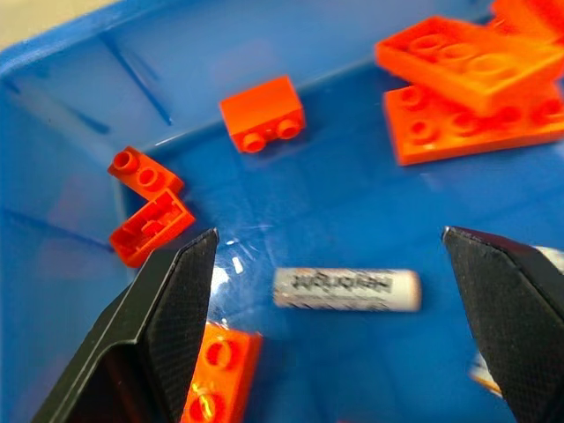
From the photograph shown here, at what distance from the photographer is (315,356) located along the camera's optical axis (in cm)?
12.7

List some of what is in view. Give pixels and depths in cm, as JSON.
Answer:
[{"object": "blue bin", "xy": [80, 79], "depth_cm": 13.1}, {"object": "battery", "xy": [345, 289], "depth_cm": 12.7}]

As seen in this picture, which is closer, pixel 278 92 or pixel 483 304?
pixel 483 304

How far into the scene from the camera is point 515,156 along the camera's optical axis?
140mm

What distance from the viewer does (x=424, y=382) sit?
11.7 centimetres

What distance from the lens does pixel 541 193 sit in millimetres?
133

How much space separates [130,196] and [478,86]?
0.155 m

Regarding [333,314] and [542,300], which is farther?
[333,314]

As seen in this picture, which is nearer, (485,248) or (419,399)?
(485,248)

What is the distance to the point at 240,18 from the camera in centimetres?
13.2

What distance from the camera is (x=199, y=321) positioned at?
0.082 meters

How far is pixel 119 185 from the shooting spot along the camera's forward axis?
0.552 feet

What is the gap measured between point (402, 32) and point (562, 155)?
0.084 m

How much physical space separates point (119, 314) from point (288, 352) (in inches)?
3.24

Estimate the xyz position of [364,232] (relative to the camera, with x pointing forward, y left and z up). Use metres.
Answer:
(0.142, -0.035, -0.009)

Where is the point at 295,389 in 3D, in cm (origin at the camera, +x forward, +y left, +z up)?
(12.4, -0.7, -6.4)

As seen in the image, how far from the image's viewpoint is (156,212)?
15.2 centimetres

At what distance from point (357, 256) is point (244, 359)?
5.8 centimetres
